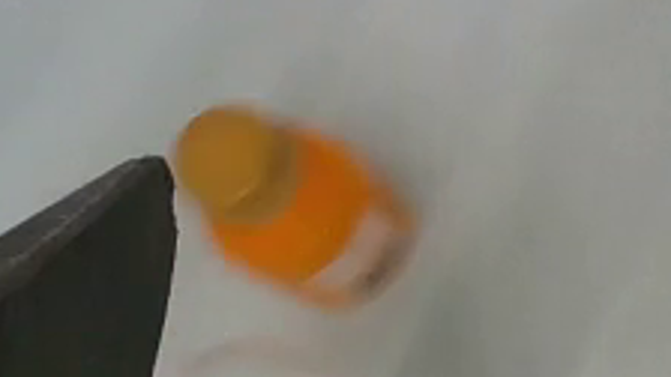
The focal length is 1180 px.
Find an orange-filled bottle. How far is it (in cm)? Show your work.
Location: (295, 207)
Edges: (255, 271), (323, 134)
Size in the image = √((323 − 255)² + (271 − 134)²) = 153 px
Real size ≈ 5.6 cm
Distance = focal length × real size / size in the image = 1180 × 5.6 / 153 = 43.2 cm
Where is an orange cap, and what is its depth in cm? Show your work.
Location: (235, 151)
Edges: (181, 136), (280, 185)
Size in the image = √((280 − 181)² + (185 − 136)²) = 110 px
Real size ≈ 4.0 cm
Distance = focal length × real size / size in the image = 1180 × 4.0 / 110 = 42.9 cm
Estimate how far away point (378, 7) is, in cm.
54.7
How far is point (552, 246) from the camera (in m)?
0.479
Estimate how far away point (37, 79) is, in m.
0.583
